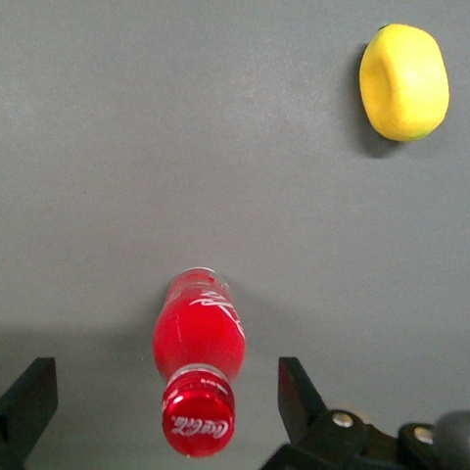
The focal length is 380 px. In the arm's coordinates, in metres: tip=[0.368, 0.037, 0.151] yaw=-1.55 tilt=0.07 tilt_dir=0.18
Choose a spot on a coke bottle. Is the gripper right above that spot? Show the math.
Coke bottle: at (200, 356)
Spot straight below the gripper: (168, 334)
Error right in the image ≈ 0.016 m
Error up in the image ≈ -0.006 m
Image right, in the arm's axes = (cos(yaw), sin(yaw)) = (cos(-1.55), sin(-1.55)) = (0.021, -1.000)
Image up, in the arm's axes = (-sin(yaw), cos(yaw)) = (1.000, 0.021)
Move = error right × image right + error up × image up = 0.016 × (0.021, -1.000) + (-0.006) × (1.000, 0.021) = (-0.006, -0.016) m
Goal = tip + move = (0.368, 0.037) + (-0.006, -0.016) = (0.362, 0.021) m
Length of the move = √((-0.006)² + (-0.016)²) = 0.017 m
Lined up (within 0.02 m)? 0.017 < 0.02, so yes
